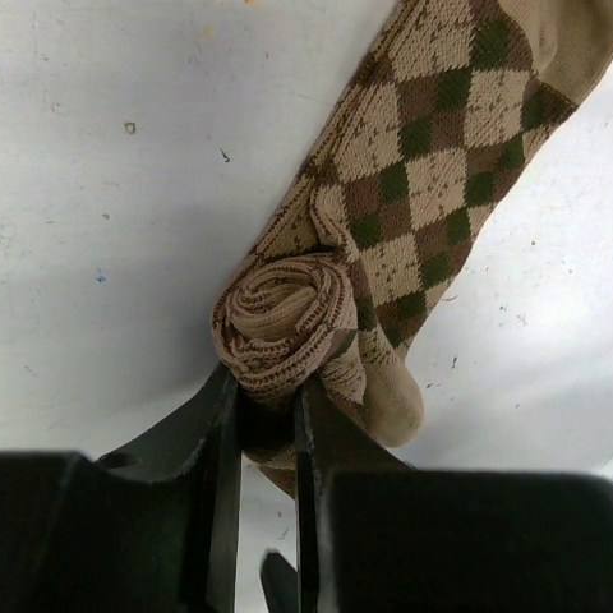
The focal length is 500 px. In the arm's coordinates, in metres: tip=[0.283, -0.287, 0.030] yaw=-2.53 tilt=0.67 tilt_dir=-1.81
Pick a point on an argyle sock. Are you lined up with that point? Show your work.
Argyle sock: at (464, 83)
Spot straight below the gripper: (242, 338)
Offset right in the picture ≈ 0.070 m
Offset up in the picture ≈ 0.078 m
Picture right, in the arm's axes = (cos(yaw), sin(yaw)) = (cos(-2.53), sin(-2.53)) = (-0.819, -0.574)
Picture up, in the arm's axes = (-sin(yaw), cos(yaw)) = (0.574, -0.819)
Move = offset right × picture right + offset up × picture up = 0.070 × (-0.819, -0.574) + 0.078 × (0.574, -0.819) = (-0.013, -0.104) m
Goal = tip + move = (0.283, -0.287) + (-0.013, -0.104) = (0.270, -0.391) m
Distance to move = √((-0.013)² + (-0.104)²) = 0.105 m
Lined up (within 0.02 m)? 0.105 ≥ 0.02, so no
